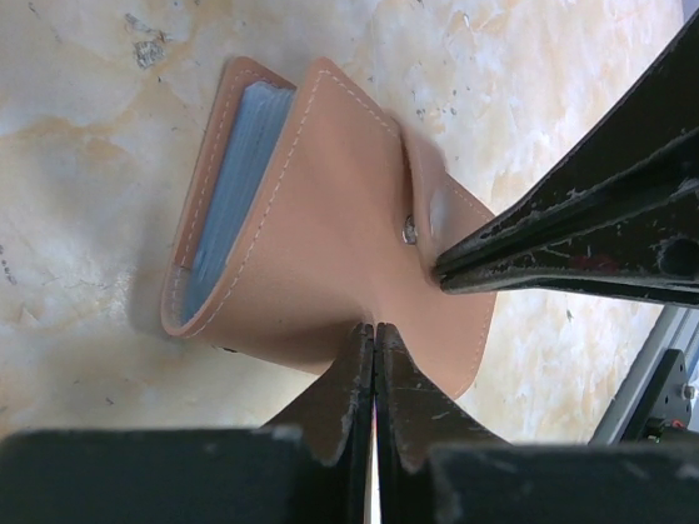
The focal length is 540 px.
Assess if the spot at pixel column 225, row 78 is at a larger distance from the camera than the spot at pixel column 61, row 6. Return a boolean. True
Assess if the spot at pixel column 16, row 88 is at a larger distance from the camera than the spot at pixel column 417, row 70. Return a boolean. False
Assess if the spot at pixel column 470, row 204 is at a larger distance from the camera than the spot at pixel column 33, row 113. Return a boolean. True
